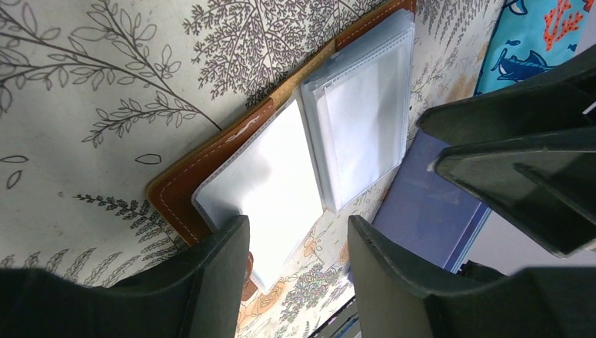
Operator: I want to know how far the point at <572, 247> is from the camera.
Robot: 15 centimetres
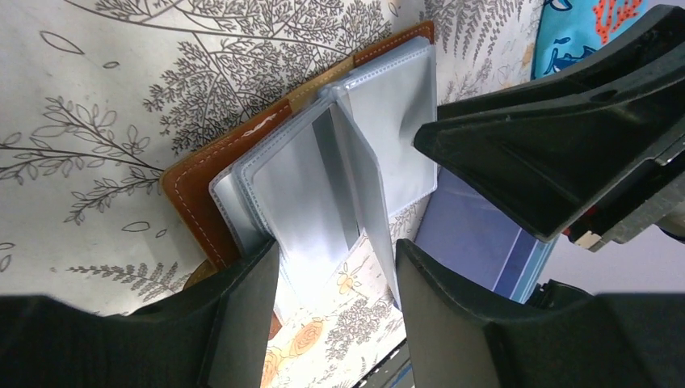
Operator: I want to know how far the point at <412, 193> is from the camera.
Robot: 22 centimetres
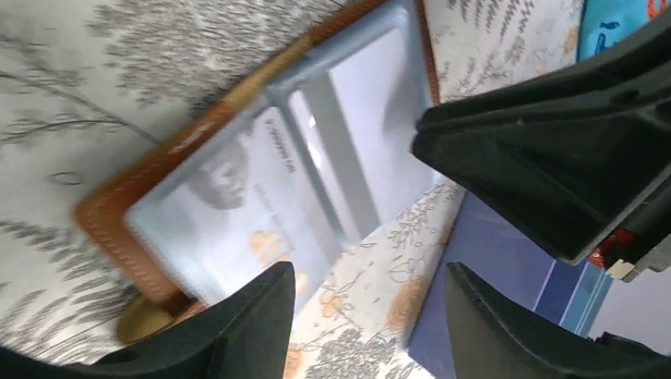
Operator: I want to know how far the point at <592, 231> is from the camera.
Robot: 17 centimetres
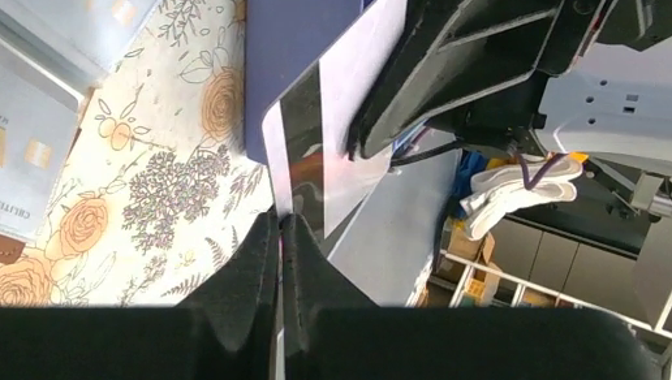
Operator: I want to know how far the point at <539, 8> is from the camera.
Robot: 17 centimetres
